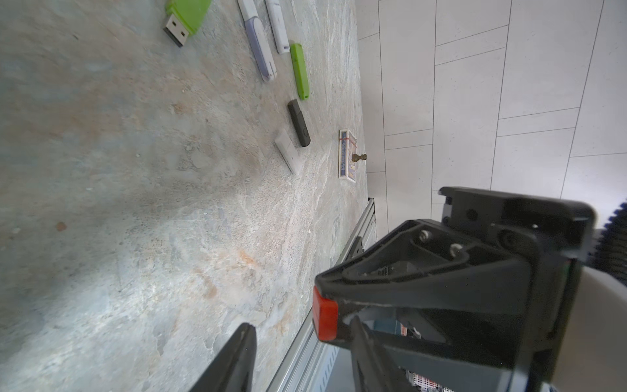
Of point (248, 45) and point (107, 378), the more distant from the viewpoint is point (248, 45).
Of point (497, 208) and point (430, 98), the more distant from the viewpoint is point (430, 98).
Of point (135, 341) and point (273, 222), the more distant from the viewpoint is point (273, 222).
